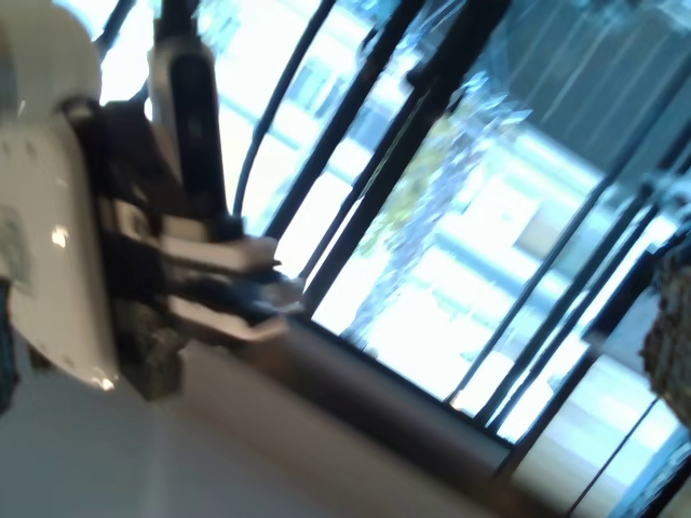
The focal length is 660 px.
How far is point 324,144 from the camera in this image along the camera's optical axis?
111.45 inches

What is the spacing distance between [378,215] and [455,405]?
944 millimetres

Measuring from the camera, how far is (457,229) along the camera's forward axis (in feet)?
10.218

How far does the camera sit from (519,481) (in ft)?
8.950

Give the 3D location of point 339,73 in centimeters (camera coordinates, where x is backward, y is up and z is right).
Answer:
(-276.5, 79.5, -1.4)

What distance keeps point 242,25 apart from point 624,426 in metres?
2.167

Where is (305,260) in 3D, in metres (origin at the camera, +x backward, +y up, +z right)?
(-2.964, 0.012, -0.171)

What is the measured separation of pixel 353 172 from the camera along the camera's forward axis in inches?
112.87

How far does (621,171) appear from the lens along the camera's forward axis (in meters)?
3.003

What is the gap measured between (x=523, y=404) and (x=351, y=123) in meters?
1.455

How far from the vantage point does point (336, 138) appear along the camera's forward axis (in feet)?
9.292

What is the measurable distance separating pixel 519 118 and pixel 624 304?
99.1 cm

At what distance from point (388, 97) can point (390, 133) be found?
148 mm

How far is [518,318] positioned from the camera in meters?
3.018

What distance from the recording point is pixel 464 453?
266.9cm

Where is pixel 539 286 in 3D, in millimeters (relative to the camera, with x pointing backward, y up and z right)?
(-3018, -106, 899)

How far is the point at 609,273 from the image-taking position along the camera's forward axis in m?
2.923

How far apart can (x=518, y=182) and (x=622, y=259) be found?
1.886ft
